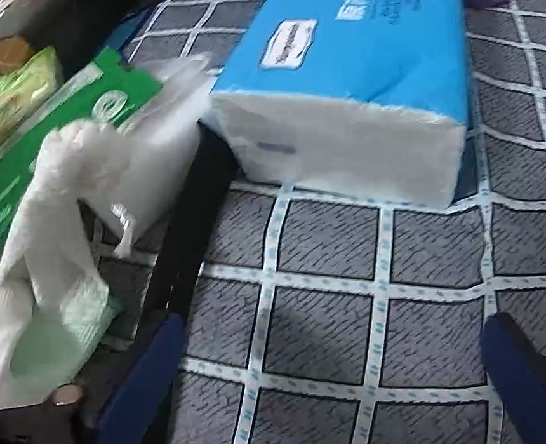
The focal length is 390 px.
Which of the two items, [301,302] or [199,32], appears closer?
[301,302]

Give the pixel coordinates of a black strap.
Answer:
(190, 220)

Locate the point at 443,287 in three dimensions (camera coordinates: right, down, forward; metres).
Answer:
(0.062, 0.025, 0.132)

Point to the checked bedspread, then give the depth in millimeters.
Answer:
(387, 328), 133 millimeters

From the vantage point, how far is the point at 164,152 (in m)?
0.152

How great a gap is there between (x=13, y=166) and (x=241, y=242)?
0.110 meters

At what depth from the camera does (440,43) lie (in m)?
0.117

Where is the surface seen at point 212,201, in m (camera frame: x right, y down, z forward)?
(-0.026, -0.008, 0.164)

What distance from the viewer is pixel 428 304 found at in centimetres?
13.2

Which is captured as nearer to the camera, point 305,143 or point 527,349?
point 527,349

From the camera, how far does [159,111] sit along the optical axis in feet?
0.512

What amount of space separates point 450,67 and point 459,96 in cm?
1.2

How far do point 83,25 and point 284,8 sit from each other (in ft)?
0.592

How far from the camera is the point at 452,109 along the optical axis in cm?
10.7

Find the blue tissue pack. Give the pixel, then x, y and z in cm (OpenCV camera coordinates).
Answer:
(362, 54), at (2.8, -5.6, 11.9)

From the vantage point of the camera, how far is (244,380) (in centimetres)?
13.6

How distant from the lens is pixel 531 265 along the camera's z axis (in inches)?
4.82

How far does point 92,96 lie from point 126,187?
51 millimetres

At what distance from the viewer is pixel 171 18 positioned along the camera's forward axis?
25.1 centimetres
